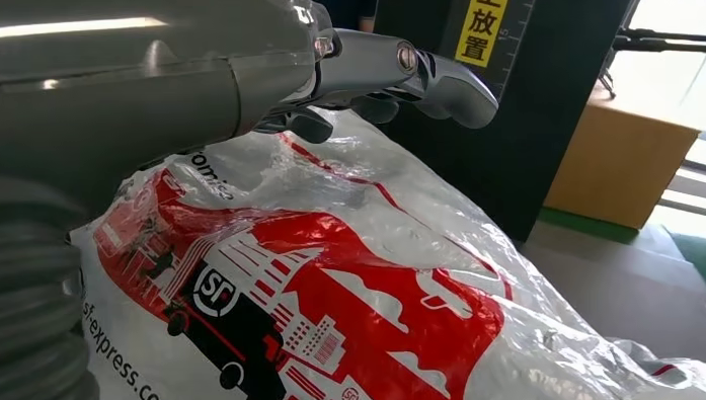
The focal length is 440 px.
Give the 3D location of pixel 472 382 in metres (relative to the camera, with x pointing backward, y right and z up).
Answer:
(-0.105, 0.030, -0.045)

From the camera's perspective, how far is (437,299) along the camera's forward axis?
0.372 ft

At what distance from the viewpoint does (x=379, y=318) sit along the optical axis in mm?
111

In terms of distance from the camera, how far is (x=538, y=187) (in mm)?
347

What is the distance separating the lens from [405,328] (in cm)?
11.0

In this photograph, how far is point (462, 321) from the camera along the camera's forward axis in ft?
0.361

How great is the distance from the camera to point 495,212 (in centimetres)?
36.6

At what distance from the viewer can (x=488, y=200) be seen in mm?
362

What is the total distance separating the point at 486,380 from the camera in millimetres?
105

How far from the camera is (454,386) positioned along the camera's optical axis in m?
0.105
